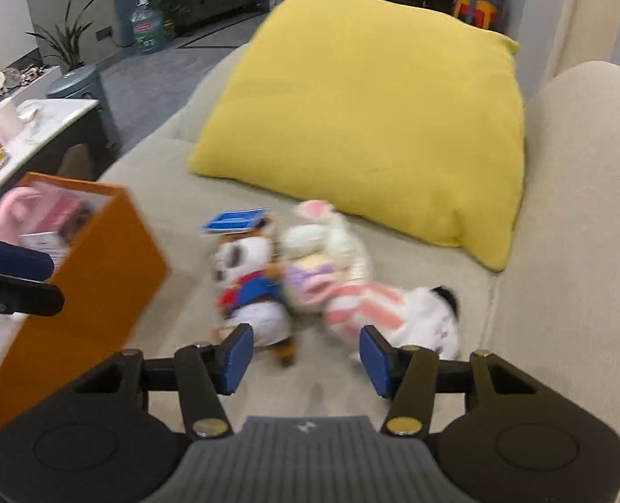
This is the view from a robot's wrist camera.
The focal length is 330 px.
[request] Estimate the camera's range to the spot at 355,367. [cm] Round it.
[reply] 27 cm
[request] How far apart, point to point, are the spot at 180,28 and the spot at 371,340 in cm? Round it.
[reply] 389 cm
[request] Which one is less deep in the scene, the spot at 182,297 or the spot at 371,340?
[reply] the spot at 371,340
